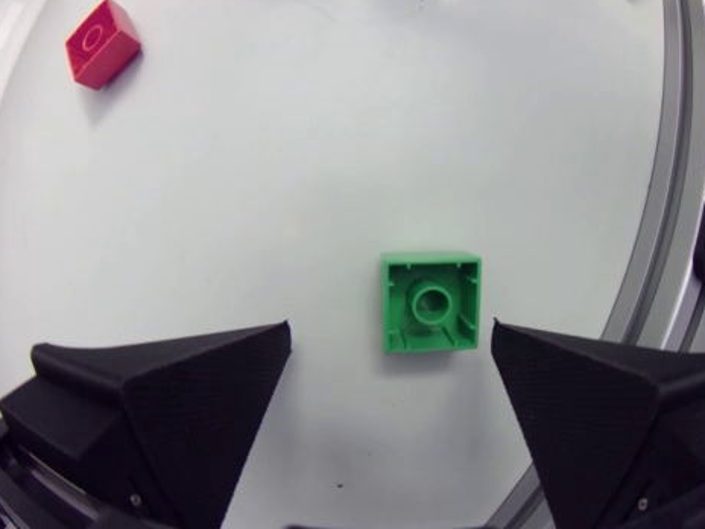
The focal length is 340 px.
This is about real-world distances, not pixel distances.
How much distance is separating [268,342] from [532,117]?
0.130 meters

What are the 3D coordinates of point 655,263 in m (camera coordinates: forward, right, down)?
(0.109, 0.133, 0.002)

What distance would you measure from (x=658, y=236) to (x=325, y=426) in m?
0.173

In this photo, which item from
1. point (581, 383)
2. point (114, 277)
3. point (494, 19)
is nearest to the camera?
point (581, 383)

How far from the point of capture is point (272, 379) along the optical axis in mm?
102

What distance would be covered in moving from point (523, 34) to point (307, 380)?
0.176 metres

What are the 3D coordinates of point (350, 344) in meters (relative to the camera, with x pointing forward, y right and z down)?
(0.134, -0.001, 0.032)

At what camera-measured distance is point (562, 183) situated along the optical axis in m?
0.121

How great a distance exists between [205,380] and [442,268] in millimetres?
82

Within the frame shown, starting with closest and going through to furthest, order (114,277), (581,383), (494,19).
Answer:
(581,383) < (494,19) < (114,277)

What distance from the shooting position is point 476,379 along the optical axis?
136 millimetres

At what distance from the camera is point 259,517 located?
0.507 ft

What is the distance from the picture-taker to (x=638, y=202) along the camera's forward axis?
0.394 feet

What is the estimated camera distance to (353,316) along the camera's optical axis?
5.21 inches

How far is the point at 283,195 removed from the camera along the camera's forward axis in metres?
0.126

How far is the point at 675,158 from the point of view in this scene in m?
0.102

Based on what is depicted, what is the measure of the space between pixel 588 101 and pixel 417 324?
124 millimetres

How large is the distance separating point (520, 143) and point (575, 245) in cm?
5.0

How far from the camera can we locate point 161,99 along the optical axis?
121 mm

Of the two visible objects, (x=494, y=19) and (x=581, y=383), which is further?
(x=494, y=19)

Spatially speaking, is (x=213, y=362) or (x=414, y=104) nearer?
(x=213, y=362)

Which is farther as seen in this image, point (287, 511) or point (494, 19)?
point (287, 511)

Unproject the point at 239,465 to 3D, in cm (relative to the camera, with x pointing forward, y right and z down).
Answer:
(7.7, -3.1, 5.3)
